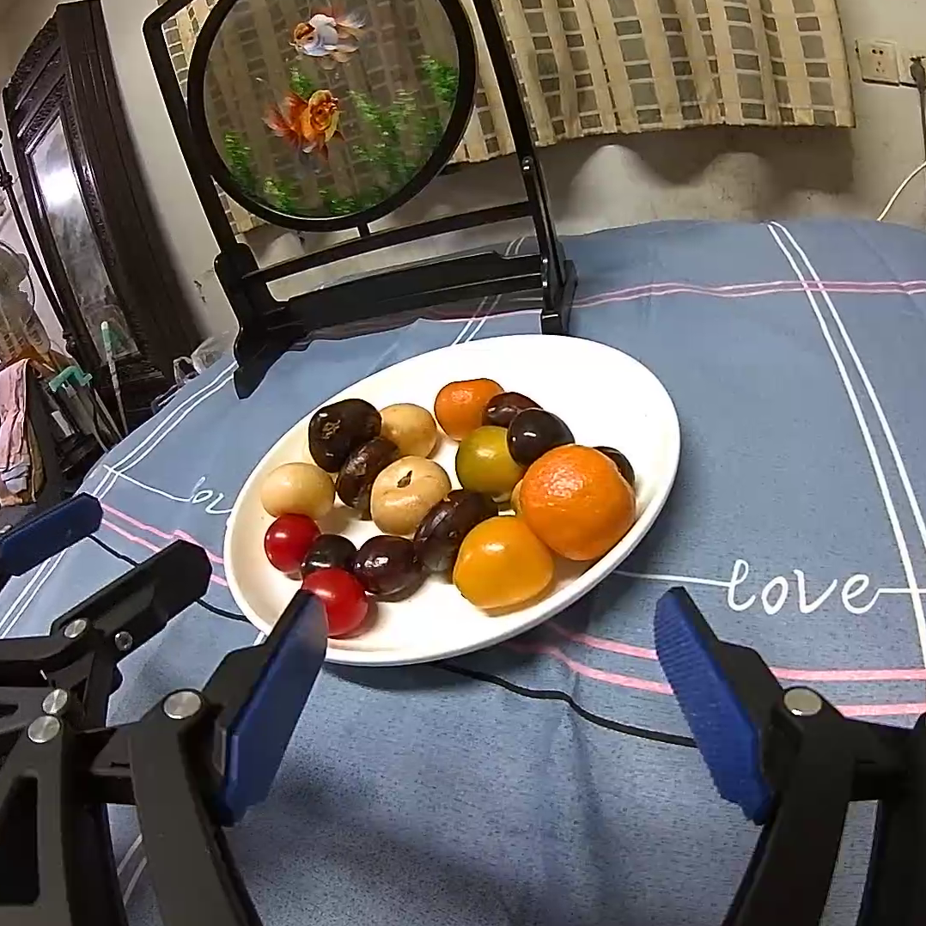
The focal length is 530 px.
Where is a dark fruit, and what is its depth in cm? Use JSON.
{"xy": [340, 427], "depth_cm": 28.4}
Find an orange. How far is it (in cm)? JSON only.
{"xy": [575, 492], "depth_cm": 19.3}
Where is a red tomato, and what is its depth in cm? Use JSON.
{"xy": [345, 601], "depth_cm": 21.6}
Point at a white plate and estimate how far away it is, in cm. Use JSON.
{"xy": [603, 392], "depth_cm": 30.7}
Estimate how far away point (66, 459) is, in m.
2.103
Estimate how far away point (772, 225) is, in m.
0.471
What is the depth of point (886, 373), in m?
0.258
